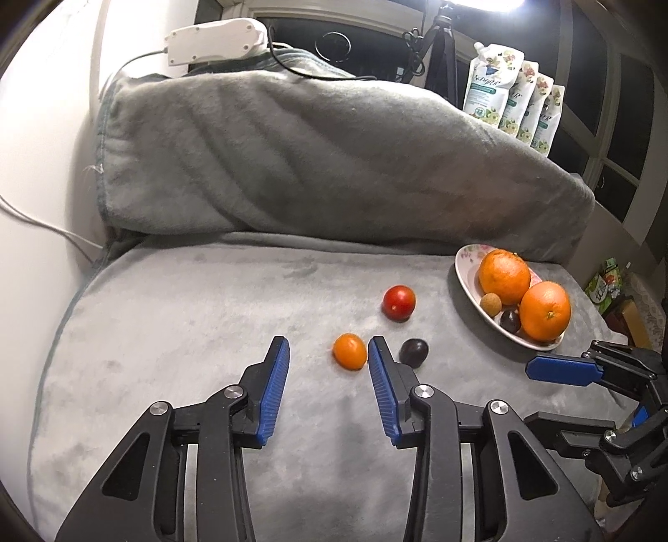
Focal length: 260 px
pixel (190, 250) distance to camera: 10.3 in
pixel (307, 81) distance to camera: 7.3 in
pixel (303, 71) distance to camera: 7.3 in
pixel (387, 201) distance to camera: 10.6 in
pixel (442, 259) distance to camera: 12.8 in
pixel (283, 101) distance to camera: 7.6 in
